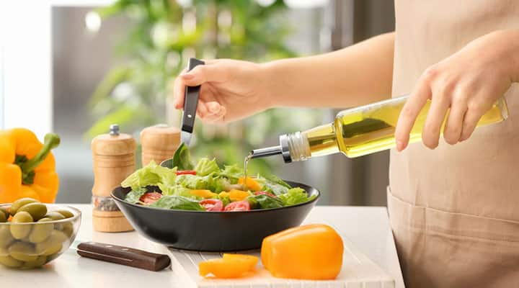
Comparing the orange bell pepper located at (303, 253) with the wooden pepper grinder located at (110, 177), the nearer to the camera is the orange bell pepper.
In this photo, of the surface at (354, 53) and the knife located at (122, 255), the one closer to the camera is the knife located at (122, 255).
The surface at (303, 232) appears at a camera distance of four feet.
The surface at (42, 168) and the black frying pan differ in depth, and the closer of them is the black frying pan.
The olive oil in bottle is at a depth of four feet.
